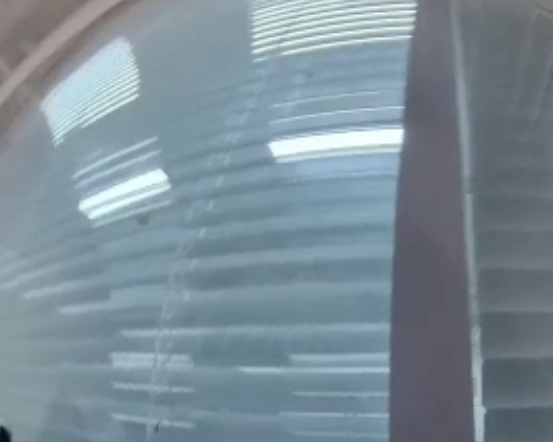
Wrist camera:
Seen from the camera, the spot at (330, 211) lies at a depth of 19.7 cm.
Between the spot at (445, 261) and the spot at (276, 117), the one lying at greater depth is the spot at (276, 117).
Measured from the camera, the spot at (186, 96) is 37.4 cm away.
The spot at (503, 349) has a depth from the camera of 10.9 cm.
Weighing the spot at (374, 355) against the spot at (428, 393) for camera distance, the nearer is the spot at (428, 393).
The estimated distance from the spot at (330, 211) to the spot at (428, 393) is 12.9 cm.
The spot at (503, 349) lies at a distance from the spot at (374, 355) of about 6.4 cm.
